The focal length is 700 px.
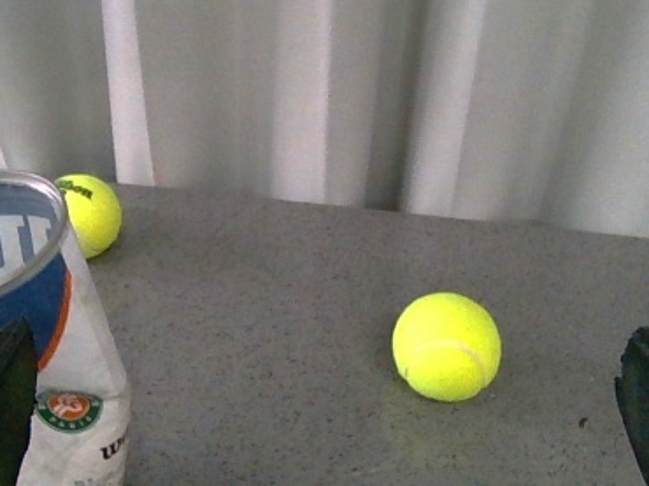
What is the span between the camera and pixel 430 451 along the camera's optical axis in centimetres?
44.0

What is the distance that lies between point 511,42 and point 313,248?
0.767ft

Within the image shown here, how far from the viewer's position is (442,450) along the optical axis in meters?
0.442

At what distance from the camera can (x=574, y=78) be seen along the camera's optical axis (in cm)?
60.5

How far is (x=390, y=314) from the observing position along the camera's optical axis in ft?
1.780

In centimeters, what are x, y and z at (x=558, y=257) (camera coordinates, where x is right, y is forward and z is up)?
(20.0, 62.4, -1.1)

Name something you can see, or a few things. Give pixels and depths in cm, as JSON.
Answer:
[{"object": "can", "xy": [72, 483], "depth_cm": 26.8}]

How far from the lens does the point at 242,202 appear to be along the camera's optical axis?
0.661 metres

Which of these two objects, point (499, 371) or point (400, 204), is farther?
point (400, 204)

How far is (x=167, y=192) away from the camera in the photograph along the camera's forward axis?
2.183 feet

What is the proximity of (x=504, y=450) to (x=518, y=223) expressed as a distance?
0.286 m

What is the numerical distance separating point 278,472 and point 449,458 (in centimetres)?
10.4

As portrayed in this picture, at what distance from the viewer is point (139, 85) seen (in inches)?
23.24

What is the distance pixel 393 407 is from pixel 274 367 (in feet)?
0.276

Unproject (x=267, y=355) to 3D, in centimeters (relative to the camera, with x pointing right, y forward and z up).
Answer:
(-4.1, 49.6, -7.8)

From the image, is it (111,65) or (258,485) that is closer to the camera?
(258,485)

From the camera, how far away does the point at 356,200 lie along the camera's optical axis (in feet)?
2.211

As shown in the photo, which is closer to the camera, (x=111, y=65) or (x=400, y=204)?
(x=111, y=65)
